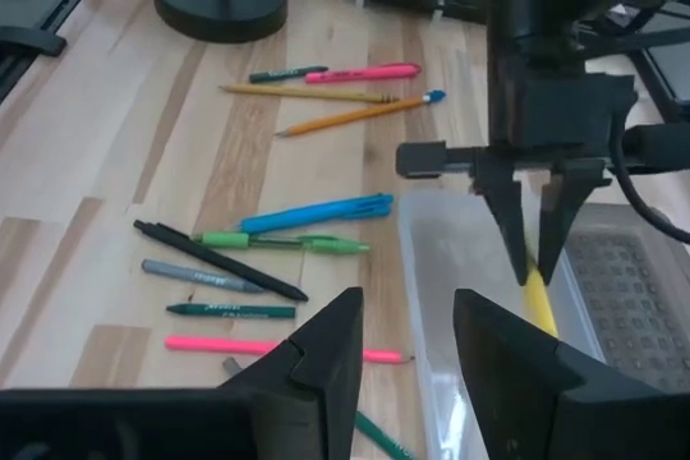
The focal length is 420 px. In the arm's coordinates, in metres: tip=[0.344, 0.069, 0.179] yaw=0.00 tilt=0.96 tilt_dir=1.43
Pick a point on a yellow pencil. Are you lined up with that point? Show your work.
Yellow pencil: pixel (433, 96)
Spot straight below the gripper: (325, 424)
Gap right in the picture ~ 0.100 m
Gap up in the picture ~ 0.343 m
Picture right, in the arm's axes = (cos(yaw), sin(yaw)) = (cos(0.00), sin(0.00)) = (1.000, 0.000)
Picture up, in the arm's axes = (-sin(yaw), cos(yaw)) = (0.000, 1.000)
Move = gap right * picture right + gap up * picture up = 0.100 * (1.000, 0.000) + 0.343 * (0.000, 1.000) = (0.100, 0.343) m
Goal = tip + move = (0.344, 0.069) + (0.100, 0.343) = (0.444, 0.412) m
Distance to move = sqrt(0.100**2 + 0.343**2) = 0.357 m
Lined up (within 0.02 m)? 0.357 >= 0.02, so no
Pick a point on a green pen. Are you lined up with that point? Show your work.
Green pen: pixel (320, 243)
Spot straight below the gripper: (325, 424)
Gap right in the picture ~ -0.013 m
Gap up in the picture ~ 0.132 m
Picture right, in the arm's axes = (cos(yaw), sin(yaw)) = (cos(0.00), sin(0.00)) = (1.000, 0.000)
Picture up, in the arm's axes = (-sin(yaw), cos(yaw)) = (0.000, 1.000)
Move = gap right * picture right + gap up * picture up = -0.013 * (1.000, 0.000) + 0.132 * (0.000, 1.000) = (-0.013, 0.132) m
Goal = tip + move = (0.344, 0.069) + (-0.013, 0.132) = (0.331, 0.201) m
Distance to move = sqrt((-0.013)**2 + 0.132**2) = 0.133 m
Lined up (within 0.02 m)? 0.133 >= 0.02, so no
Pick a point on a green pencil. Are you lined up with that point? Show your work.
Green pencil: pixel (225, 311)
Spot straight below the gripper: (325, 424)
Gap right in the picture ~ -0.075 m
Gap up in the picture ~ 0.071 m
Picture right, in the arm's axes = (cos(yaw), sin(yaw)) = (cos(0.00), sin(0.00)) = (1.000, 0.000)
Picture up, in the arm's axes = (-sin(yaw), cos(yaw)) = (0.000, 1.000)
Move = gap right * picture right + gap up * picture up = -0.075 * (1.000, 0.000) + 0.071 * (0.000, 1.000) = (-0.075, 0.071) m
Goal = tip + move = (0.344, 0.069) + (-0.075, 0.071) = (0.269, 0.140) m
Distance to move = sqrt((-0.075)**2 + 0.071**2) = 0.103 m
Lined up (within 0.02 m)? 0.103 >= 0.02, so no
